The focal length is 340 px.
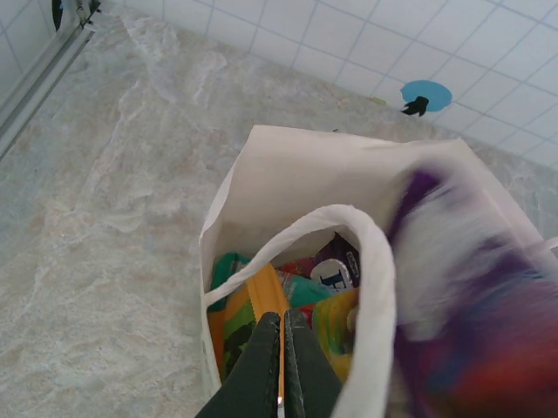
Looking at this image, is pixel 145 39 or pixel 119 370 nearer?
pixel 119 370

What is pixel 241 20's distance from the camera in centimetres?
52.3

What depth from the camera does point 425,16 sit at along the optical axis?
471 mm

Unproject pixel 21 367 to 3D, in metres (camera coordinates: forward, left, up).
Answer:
(0.298, 0.226, -0.138)

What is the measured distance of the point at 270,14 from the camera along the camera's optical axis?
0.508 metres

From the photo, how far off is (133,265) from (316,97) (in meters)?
0.370

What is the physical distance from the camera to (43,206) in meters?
0.359

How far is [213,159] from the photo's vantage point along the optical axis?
0.443 meters

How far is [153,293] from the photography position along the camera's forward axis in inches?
13.97

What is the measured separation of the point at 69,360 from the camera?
31.0 cm

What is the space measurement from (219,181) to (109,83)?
0.200 m

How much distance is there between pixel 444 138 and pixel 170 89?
1.502ft

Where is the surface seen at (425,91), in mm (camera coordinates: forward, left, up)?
(577, -250, 202)

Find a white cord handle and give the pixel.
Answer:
[349, 222]

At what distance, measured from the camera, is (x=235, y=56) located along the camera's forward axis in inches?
21.08

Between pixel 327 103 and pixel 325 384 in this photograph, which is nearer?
pixel 325 384

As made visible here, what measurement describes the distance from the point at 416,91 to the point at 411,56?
7.0 cm

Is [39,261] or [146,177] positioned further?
[146,177]
